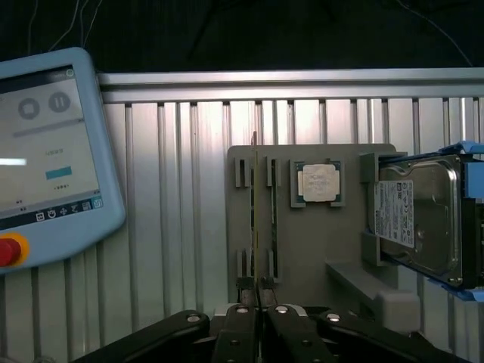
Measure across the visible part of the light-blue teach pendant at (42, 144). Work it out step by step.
Real size ≈ 22.5 cm
Opposite edges: (25, 58), (65, 257)
Size in the image = √((65 − 25)² + (257 − 58)²) = 203 px
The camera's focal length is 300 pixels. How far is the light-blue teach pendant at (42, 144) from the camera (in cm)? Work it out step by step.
Distance = focal length × real size / size in the image = 300 × 22.5 / 203 = 33.3 cm
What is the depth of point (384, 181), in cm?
31.5
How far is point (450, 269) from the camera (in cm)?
22.5
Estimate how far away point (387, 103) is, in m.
0.375
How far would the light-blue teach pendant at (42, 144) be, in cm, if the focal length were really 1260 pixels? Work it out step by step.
Distance = focal length × real size / size in the image = 1260 × 22.5 / 203 = 139.7 cm
